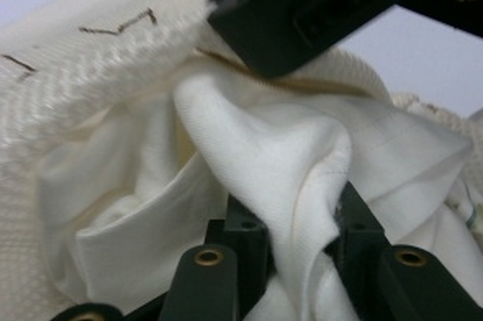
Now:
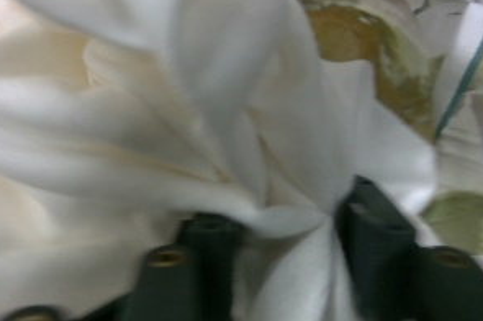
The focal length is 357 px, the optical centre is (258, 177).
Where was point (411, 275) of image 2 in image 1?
on the gripper
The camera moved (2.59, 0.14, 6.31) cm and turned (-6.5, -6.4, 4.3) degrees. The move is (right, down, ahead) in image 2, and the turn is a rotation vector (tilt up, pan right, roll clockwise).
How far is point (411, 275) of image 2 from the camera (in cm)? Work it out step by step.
In image 1: it moves with the camera, so can't triangulate
Estimated depth ~ 7.0 cm
